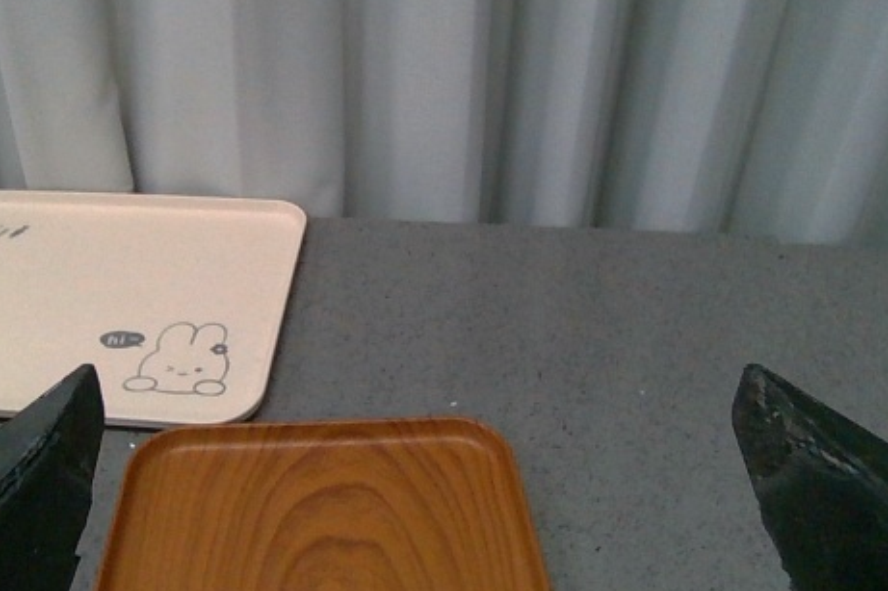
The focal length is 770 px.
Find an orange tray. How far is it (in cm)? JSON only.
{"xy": [349, 539], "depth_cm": 40.1}
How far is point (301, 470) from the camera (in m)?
0.44
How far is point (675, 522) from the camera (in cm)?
40.9
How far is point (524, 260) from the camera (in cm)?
63.0
